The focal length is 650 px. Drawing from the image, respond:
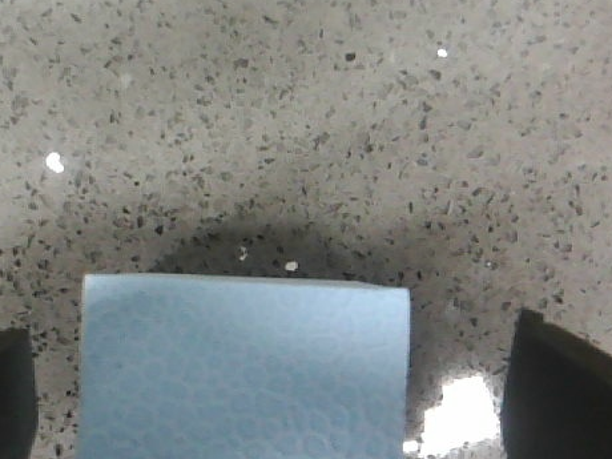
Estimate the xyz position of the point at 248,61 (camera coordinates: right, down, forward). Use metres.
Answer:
(-0.016, -0.047, 0.182)

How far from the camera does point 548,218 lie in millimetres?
184

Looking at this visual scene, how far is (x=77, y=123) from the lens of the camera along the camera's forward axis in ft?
0.581

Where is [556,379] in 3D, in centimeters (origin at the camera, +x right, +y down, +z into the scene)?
(3.3, 2.0, 8.9)

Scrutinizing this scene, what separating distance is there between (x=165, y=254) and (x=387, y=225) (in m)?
0.061

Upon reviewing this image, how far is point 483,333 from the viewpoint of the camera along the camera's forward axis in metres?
0.181

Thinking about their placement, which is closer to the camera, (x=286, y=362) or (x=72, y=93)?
(x=286, y=362)

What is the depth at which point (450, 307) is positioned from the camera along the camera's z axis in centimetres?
18.1

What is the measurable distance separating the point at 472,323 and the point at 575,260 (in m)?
0.033

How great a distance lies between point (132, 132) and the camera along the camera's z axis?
0.178 m

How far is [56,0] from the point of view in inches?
7.07

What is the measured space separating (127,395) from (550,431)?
0.068 meters

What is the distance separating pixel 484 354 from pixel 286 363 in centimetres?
8.3

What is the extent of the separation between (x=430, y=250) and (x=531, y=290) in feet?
0.096

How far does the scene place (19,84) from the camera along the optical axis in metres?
0.177

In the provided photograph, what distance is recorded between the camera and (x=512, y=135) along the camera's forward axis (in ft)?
0.609

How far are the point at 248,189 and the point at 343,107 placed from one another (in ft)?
0.116

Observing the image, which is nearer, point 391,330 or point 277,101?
point 391,330

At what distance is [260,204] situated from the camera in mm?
179

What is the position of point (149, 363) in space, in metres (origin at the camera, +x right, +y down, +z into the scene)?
(-0.028, 0.024, 0.115)

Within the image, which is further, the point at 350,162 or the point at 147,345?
the point at 350,162
